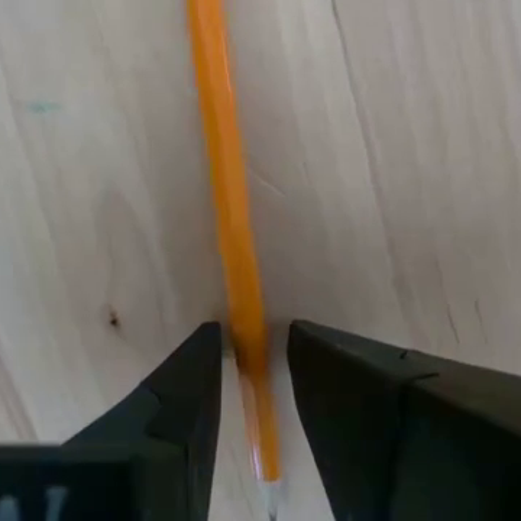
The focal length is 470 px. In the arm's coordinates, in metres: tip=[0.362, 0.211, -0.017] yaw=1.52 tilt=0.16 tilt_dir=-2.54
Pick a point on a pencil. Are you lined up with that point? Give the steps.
Pencil: at (210, 49)
Going straight down, the gripper lands at: (268, 339)
Offset right in the image ≈ -0.012 m
Offset up in the image ≈ 0.060 m
Image right, in the arm's axes = (cos(yaw), sin(yaw)) = (cos(1.52), sin(1.52)) = (0.051, 0.999)
Image up, in the arm's axes = (-sin(yaw), cos(yaw)) = (-0.999, 0.051)
Move = offset right · image right + offset up · image up = -0.012 · (0.051, 0.999) + 0.060 · (-0.999, 0.051) = (-0.061, -0.009) m
New position = tip + move = (0.362, 0.211) + (-0.061, -0.009) = (0.301, 0.202) m
Distance to move = √((-0.061)² + (-0.009)²) = 0.062 m
Lined up (within 0.02 m)? 0.062 ≥ 0.02, so no
